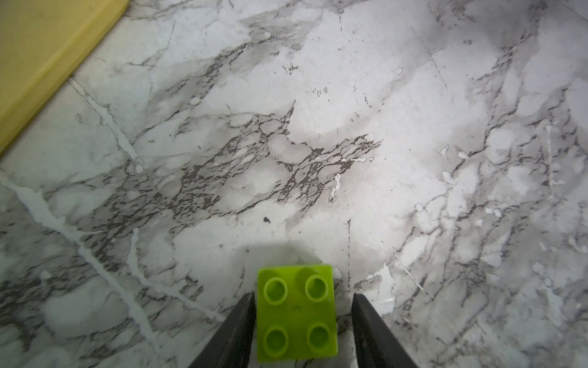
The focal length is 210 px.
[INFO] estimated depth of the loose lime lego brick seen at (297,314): 7.9 centimeters
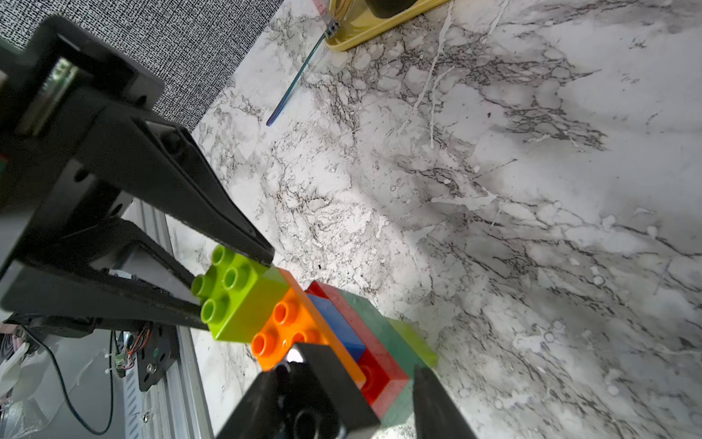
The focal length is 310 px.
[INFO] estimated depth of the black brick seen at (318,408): 8.5 centimeters
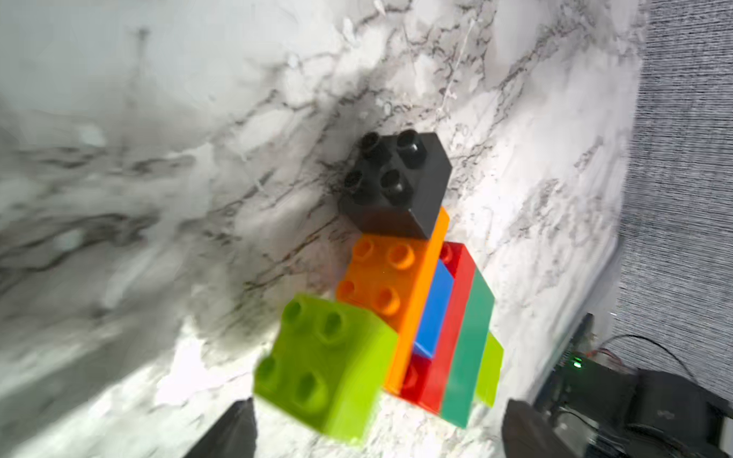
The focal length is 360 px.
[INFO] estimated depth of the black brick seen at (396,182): 10.9 centimeters
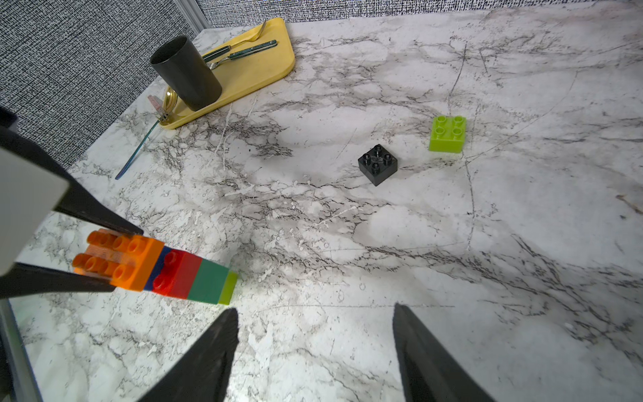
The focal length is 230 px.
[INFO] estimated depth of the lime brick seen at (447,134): 24.3 centimeters
